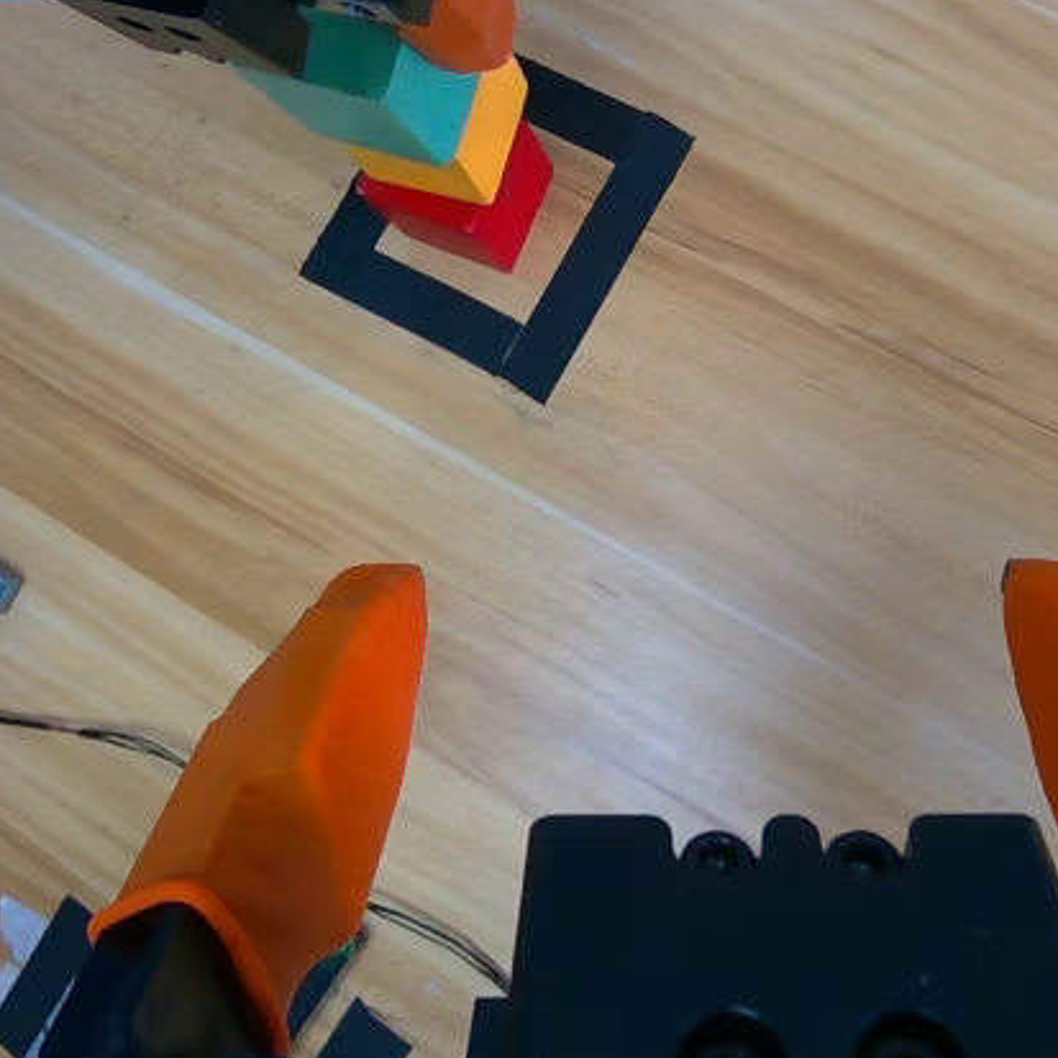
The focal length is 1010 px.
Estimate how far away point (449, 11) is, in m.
0.202
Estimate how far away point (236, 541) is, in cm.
34.5
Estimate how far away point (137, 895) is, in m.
0.085
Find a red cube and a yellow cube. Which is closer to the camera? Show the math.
Red cube: pixel (480, 231), depth ≈ 30.5 cm
Yellow cube: pixel (475, 175), depth ≈ 27.3 cm
Compare the depths: 27.3 < 30.5
Closer to the camera: yellow cube
